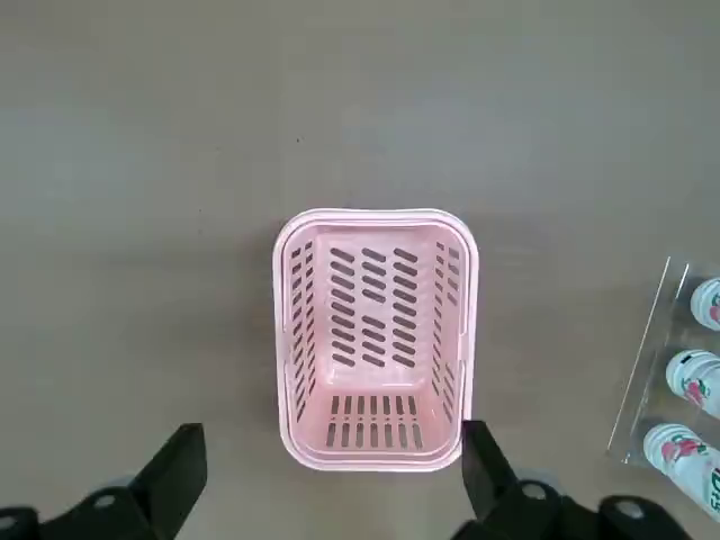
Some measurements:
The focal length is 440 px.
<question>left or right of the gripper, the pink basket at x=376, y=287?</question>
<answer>Right.</answer>
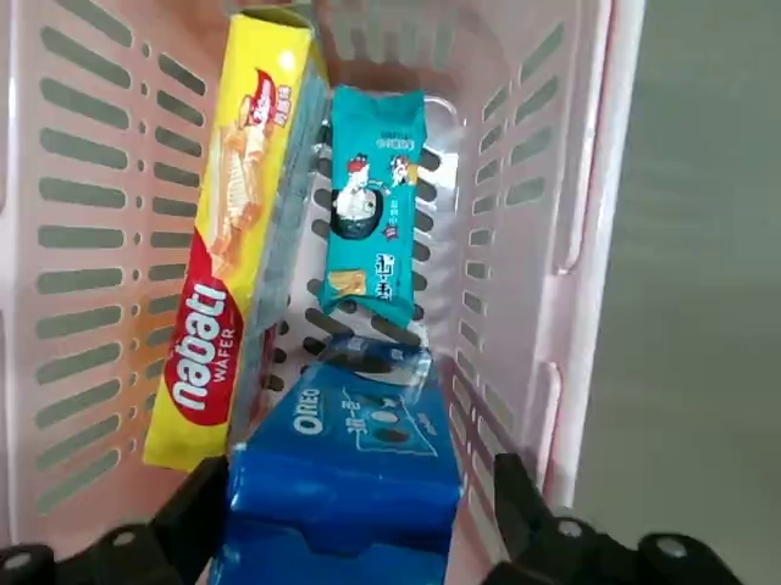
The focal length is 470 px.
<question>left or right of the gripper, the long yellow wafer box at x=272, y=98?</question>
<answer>Left.</answer>
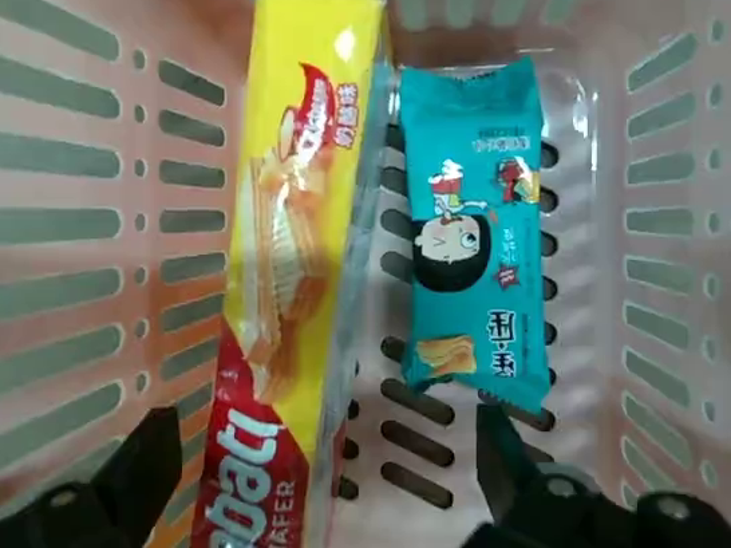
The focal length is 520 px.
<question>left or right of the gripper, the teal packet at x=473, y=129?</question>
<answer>Right.</answer>
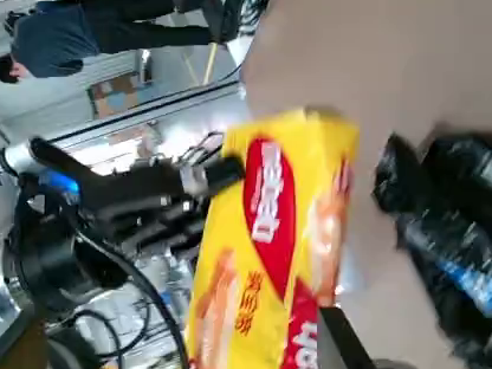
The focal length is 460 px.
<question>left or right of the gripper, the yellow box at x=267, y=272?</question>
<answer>Right.</answer>
